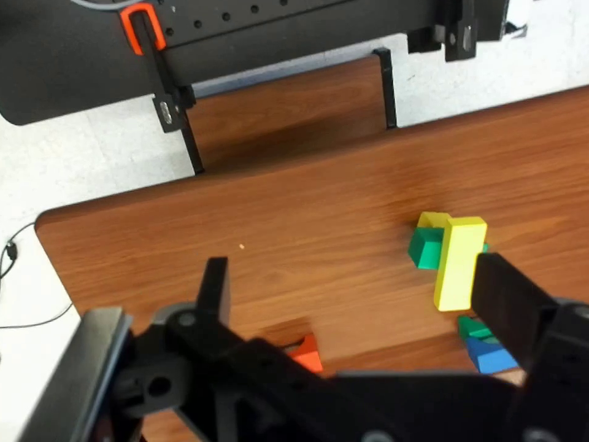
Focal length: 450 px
> From the camera, how far is point (299, 117), in cm? No need to be exact. Don't use digits.
One hundred fourteen centimetres
> How far off is the rectangular brown wood-grain bench near (314, 203) from whoever took this picture, in cm? No need to be exact. Don't use digits.
Forty-five centimetres
